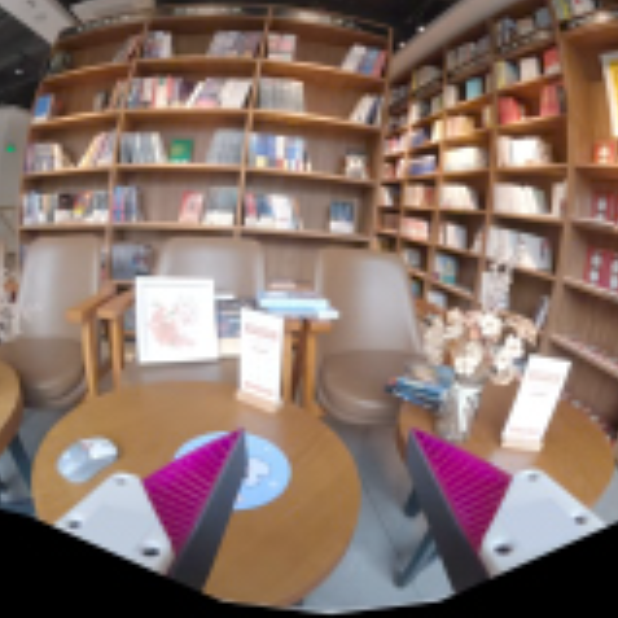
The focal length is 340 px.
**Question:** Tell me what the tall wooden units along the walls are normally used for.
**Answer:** They are used for storing and displaying books.

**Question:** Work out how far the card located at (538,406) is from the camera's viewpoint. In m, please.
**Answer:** 0.58m

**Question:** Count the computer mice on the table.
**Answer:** There is one computer mouse.

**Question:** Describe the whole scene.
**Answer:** This looks like a bookshop or library seating area, with tall wooden shelves full of books along the walls. Brown chairs and round wooden tables stand in front of them, holding a framed picture, upright signs, a mouse and a vase of pale flowers. Two gripper fingers with magenta inner surfaces reach in from the bottom.

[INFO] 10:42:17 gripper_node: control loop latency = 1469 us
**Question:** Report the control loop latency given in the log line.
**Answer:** 1469 us

